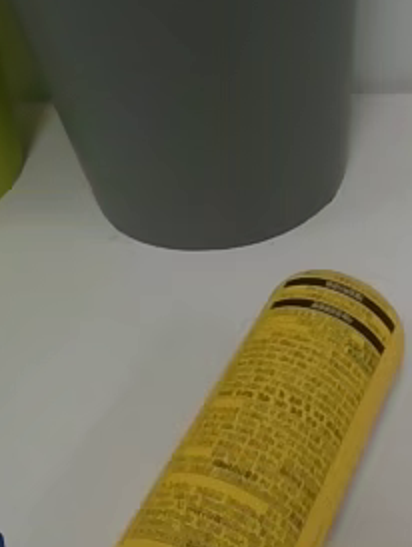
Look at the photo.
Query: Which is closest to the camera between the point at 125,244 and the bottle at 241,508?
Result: The bottle at 241,508 is closest.
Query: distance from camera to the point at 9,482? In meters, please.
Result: That's 0.345 meters.
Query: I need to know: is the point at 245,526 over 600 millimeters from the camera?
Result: No
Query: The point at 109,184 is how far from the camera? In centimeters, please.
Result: Maybe 44.1 centimeters.
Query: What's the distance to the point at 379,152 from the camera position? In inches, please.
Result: Estimated at 19.4 inches.
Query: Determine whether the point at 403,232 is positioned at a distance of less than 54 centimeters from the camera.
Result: Yes
